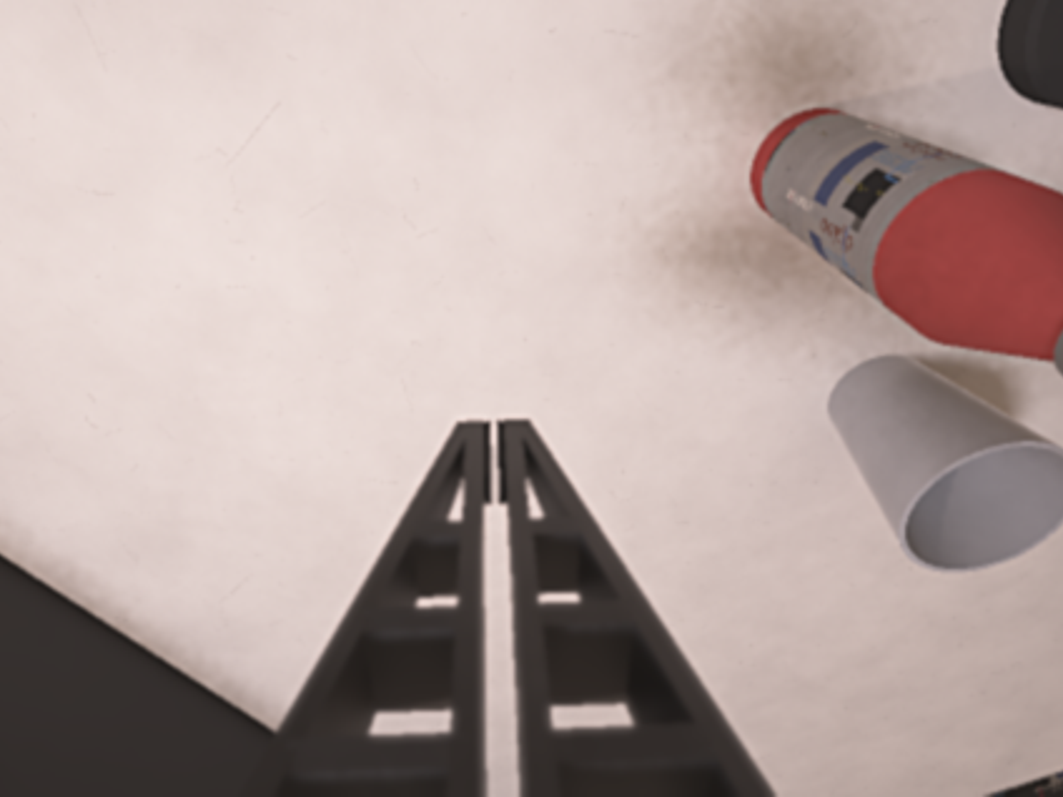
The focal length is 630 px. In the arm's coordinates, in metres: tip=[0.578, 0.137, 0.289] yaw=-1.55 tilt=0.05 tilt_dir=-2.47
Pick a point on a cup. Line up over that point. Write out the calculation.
Cup: at (936, 434)
Spot straight below the gripper: (473, 140)
Offset right in the image ≈ 0.224 m
Offset up in the image ≈ -0.134 m
Image right, in the arm's axes = (cos(yaw), sin(yaw)) = (cos(-1.55), sin(-1.55)) = (0.021, -1.000)
Image up, in the arm's axes = (-sin(yaw), cos(yaw)) = (1.000, 0.021)
Move = offset right * image right + offset up * image up = 0.224 * (0.021, -1.000) + (-0.134) * (1.000, 0.021) = (-0.129, -0.227) m
Target = tip + move = (0.578, 0.137) + (-0.129, -0.227) = (0.449, -0.090) m
Distance to move = sqrt((-0.129)^2 + (-0.227)^2) = 0.261 m
Already lined up (within 0.02 m)? 0.261 >= 0.02, so no
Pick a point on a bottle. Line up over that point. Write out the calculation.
Bottle: at (956, 246)
Spot straight below the gripper: (473, 140)
Offset right in the image ≈ 0.148 m
Offset up in the image ≈ -0.005 m
Image right, in the arm's axes = (cos(yaw), sin(yaw)) = (cos(-1.55), sin(-1.55)) = (0.021, -1.000)
Image up, in the arm's axes = (-sin(yaw), cos(yaw)) = (1.000, 0.021)
Move = offset right * image right + offset up * image up = 0.148 * (0.021, -1.000) + (-0.005) * (1.000, 0.021) = (-0.002, -0.148) m
Target = tip + move = (0.578, 0.137) + (-0.002, -0.148) = (0.576, -0.011) m
Distance to move = sqrt((-0.002)^2 + (-0.148)^2) = 0.148 m
Already lined up (within 0.02 m)? 0.148 >= 0.02, so no
